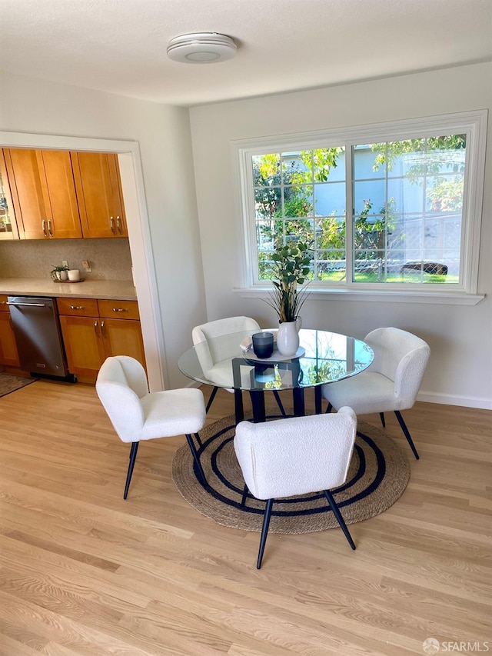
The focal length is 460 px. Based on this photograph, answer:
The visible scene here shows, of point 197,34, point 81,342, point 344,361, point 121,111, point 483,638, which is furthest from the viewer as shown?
point 81,342

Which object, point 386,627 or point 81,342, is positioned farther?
point 81,342

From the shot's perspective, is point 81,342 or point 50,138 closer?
point 50,138

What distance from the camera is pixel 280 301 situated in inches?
106

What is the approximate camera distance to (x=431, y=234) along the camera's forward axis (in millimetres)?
3395

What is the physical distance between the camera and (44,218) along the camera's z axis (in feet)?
14.5

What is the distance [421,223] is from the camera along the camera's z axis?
134 inches

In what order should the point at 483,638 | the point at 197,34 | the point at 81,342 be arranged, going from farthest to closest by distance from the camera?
the point at 81,342 → the point at 197,34 → the point at 483,638

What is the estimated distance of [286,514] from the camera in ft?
7.88

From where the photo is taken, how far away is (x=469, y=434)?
310cm

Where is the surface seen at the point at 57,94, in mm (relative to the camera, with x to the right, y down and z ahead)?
(-1145, -1417, 2783)

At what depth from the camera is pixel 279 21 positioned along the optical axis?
2043 millimetres

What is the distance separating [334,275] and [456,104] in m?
1.46

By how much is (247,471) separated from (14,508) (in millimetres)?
1526

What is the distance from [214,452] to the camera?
303 cm

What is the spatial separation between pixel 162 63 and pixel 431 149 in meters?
1.94

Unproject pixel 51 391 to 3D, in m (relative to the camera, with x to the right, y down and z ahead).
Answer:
(-1.83, 0.60, 4.32)

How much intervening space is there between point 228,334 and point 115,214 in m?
1.60

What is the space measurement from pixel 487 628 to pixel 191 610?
44.7 inches

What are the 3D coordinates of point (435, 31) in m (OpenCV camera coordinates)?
(0.95, -1.49, 2.30)

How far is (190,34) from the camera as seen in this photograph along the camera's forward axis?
7.02 feet

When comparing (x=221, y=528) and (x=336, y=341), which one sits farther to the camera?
(x=336, y=341)

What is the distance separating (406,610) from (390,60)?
2901 mm
